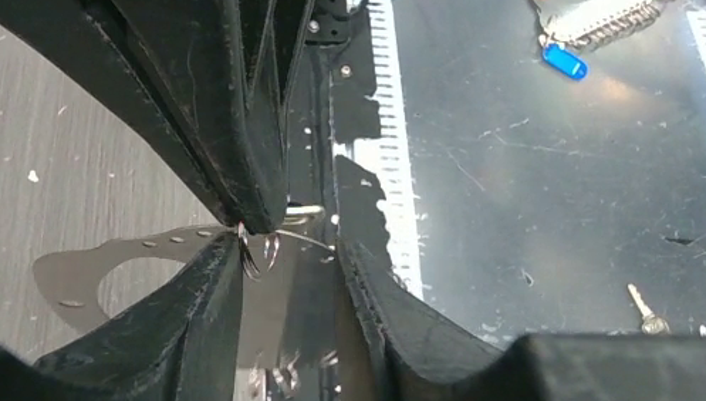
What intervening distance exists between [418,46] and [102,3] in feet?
1.80

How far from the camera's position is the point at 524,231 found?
55.5 centimetres

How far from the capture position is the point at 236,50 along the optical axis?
0.300 feet

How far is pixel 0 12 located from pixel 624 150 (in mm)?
614

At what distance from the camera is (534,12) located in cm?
65.7

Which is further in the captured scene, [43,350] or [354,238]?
[354,238]

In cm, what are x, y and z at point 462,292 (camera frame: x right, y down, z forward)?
(8.9, 7.5, 52.1)

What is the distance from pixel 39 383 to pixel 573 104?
2.084 ft

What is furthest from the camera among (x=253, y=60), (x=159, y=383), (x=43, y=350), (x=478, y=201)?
(x=478, y=201)

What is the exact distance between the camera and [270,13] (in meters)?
0.11

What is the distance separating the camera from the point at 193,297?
0.10 meters

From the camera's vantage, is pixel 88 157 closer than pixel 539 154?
Yes

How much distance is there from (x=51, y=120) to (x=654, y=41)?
2.004 feet

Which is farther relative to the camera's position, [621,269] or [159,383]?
[621,269]

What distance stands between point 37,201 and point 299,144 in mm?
223

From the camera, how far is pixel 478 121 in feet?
1.93

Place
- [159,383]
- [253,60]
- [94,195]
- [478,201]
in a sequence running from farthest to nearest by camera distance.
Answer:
[478,201] > [94,195] > [253,60] > [159,383]

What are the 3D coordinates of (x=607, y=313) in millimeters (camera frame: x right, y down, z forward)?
(212, 94, 542)

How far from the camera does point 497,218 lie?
1.819 feet

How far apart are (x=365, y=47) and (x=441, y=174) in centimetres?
14.5

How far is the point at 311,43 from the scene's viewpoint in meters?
0.58

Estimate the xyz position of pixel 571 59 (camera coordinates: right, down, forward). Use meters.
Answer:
(0.218, -0.143, 0.633)

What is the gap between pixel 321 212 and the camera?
500 mm
